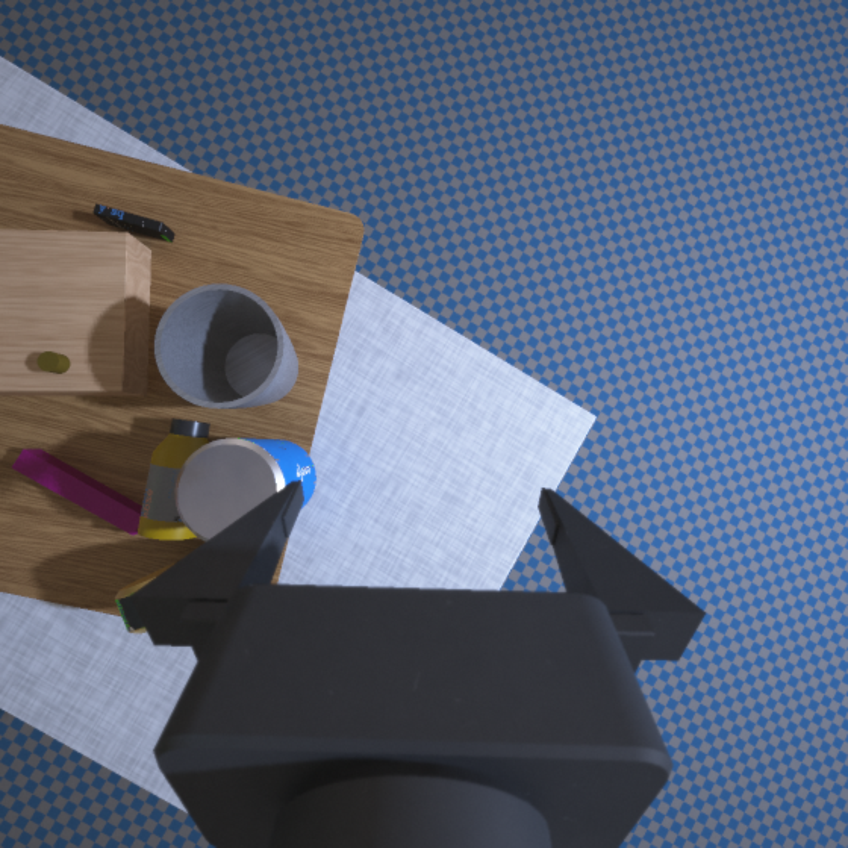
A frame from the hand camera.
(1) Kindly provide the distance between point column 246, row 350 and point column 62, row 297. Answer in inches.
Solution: Roughly 5.9 inches.
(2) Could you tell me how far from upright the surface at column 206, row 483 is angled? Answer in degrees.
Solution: Roughly 90 degrees.
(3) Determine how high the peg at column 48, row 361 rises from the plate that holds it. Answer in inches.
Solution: Roughly 0.5 inches.
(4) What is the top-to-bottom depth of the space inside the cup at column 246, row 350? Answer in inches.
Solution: Roughly 3.3 inches.
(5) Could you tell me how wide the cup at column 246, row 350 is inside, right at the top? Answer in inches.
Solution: Roughly 3.3 inches.
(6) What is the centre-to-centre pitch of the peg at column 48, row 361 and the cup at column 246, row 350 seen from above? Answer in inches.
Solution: Roughly 6.1 inches.
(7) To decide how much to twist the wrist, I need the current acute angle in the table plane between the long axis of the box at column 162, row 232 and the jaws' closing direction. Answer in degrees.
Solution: Roughly 13 degrees.
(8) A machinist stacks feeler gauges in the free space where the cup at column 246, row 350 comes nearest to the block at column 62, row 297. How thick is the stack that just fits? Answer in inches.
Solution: Roughly 2.4 inches.
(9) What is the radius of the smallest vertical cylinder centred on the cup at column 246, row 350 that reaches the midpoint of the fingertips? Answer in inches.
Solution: Roughly 6.7 inches.
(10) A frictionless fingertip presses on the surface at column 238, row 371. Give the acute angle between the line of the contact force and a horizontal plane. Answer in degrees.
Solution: Roughly 90 degrees.
